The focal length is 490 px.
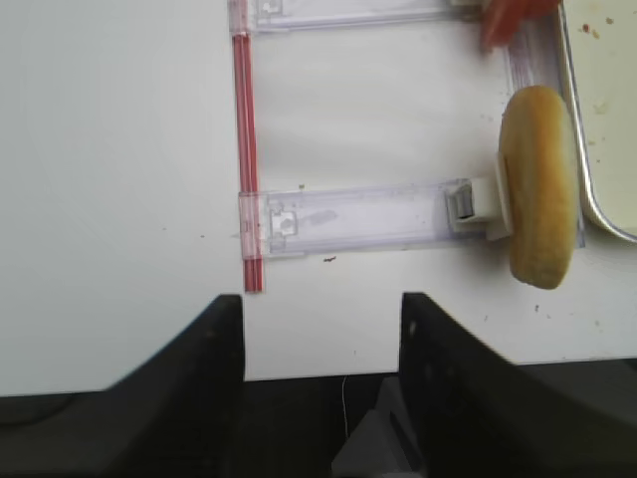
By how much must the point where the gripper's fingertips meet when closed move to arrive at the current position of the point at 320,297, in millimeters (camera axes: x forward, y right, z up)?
(159, 0, -19)

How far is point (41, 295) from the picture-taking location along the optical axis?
281mm

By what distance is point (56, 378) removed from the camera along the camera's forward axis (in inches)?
10.82

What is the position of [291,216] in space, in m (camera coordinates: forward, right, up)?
(0.286, -0.017, 0.000)

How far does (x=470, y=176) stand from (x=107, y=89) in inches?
8.81

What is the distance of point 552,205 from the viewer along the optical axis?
190mm

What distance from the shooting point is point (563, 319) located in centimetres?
27.7

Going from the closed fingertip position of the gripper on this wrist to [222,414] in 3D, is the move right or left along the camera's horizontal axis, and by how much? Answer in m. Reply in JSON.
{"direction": "left", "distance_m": 0.020}

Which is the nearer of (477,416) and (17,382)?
(477,416)

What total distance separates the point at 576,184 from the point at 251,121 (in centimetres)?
18.1

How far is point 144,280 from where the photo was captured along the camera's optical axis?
0.282 meters

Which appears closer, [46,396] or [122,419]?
[122,419]

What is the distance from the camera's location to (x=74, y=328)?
278 mm

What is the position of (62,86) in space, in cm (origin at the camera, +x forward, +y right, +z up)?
(29.8, -15.6, 7.9)

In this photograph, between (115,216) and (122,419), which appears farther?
(115,216)

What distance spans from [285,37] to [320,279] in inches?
5.89

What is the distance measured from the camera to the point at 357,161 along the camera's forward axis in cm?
29.0

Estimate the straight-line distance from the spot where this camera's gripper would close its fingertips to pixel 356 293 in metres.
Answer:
0.161

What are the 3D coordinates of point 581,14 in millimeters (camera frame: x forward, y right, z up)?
(301, 160, 123)

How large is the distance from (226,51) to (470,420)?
0.903 ft

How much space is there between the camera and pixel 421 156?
0.290 metres

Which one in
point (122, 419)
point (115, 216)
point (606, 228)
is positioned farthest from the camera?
point (115, 216)

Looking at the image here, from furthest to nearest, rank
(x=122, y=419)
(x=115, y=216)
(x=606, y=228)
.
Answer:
(x=115, y=216), (x=606, y=228), (x=122, y=419)

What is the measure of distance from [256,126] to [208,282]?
3.79 inches

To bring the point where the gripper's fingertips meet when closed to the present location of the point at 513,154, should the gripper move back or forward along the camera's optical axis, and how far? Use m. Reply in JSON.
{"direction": "forward", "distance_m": 0.104}

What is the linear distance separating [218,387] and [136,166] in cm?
22.5

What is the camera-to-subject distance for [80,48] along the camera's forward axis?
0.989 ft
